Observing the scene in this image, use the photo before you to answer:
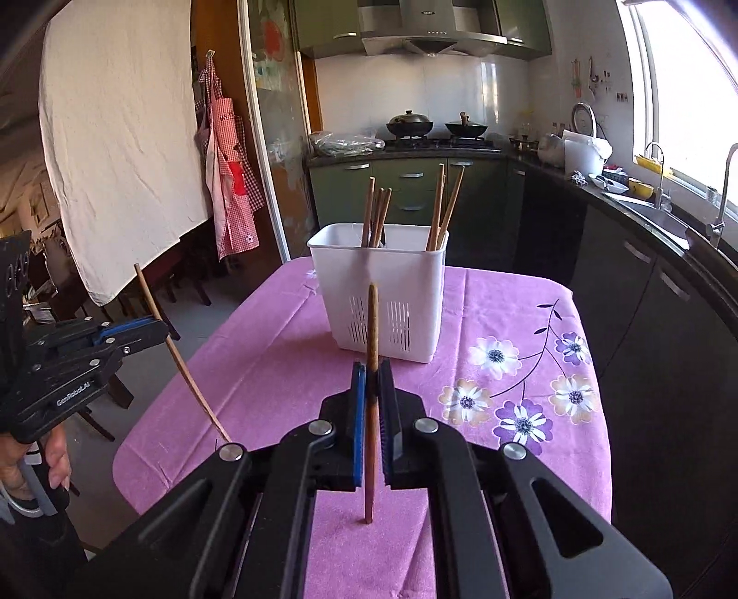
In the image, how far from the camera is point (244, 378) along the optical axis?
356 mm

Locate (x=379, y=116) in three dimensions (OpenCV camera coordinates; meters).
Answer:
(0.100, -1.441, 1.833)

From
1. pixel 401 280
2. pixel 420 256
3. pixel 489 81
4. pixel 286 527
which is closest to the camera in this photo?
pixel 286 527

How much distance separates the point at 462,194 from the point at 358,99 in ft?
3.62

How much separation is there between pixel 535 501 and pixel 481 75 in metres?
2.51

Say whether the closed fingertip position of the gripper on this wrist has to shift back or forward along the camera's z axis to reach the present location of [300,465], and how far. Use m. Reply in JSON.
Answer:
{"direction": "back", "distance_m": 0.063}

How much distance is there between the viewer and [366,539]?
0.19 meters

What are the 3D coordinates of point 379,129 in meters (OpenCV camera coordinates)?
(0.097, -1.346, 1.894)

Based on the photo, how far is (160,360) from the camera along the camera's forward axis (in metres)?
1.43

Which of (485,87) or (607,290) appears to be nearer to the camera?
(607,290)

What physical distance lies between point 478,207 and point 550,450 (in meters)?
1.76

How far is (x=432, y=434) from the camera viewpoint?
77 mm

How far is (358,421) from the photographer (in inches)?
3.66

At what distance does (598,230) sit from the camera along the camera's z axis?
2.387ft

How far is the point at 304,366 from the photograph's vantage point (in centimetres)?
36.7

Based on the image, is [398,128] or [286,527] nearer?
[286,527]

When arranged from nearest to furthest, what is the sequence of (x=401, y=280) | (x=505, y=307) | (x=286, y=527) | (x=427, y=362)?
(x=286, y=527) → (x=401, y=280) → (x=427, y=362) → (x=505, y=307)

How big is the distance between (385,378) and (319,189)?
1.83 metres

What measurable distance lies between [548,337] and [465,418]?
189mm

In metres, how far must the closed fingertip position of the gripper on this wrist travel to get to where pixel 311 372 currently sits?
0.25

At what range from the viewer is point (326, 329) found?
423mm

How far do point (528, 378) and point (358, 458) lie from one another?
30.7 cm

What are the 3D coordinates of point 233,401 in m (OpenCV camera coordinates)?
(-0.173, 0.126, 0.325)

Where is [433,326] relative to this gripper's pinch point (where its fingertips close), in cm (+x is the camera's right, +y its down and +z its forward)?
(7.3, -1.1, 18.0)

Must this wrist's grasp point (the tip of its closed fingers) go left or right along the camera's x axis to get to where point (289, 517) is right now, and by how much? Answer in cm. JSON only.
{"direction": "left", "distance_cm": 1.8}

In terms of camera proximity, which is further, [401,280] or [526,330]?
[526,330]

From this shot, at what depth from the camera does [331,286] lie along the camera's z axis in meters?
0.32
